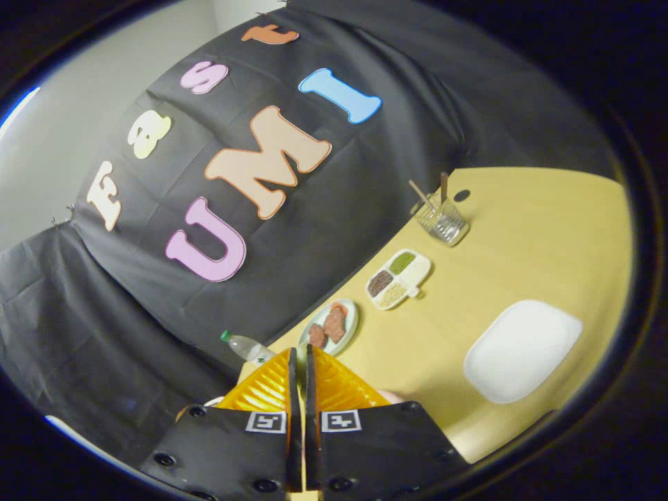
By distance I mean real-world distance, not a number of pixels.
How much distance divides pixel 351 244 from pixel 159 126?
96.1 cm

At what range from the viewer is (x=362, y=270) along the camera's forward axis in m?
0.75

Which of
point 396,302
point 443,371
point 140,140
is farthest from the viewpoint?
point 140,140

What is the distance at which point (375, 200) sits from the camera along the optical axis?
31.08 inches

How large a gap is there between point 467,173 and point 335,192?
479 millimetres

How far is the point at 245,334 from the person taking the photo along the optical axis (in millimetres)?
883

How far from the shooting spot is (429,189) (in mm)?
761

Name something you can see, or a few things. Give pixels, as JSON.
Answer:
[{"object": "yellow table", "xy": [535, 229]}, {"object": "white rectangular tray", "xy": [521, 352]}, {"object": "water bottle", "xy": [245, 346]}]

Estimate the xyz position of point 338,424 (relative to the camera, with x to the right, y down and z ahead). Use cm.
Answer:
(0.4, 7.0, 5.8)

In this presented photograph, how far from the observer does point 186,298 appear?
80.2 cm

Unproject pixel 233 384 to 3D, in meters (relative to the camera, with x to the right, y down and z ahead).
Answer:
(-0.447, 0.719, 0.811)

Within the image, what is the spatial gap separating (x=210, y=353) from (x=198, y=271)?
494 millimetres

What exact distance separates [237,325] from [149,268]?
19.35 inches

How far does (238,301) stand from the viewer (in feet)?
2.75

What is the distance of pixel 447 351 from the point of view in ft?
0.94

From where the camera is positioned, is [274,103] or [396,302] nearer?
[396,302]

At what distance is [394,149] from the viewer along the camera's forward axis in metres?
0.73
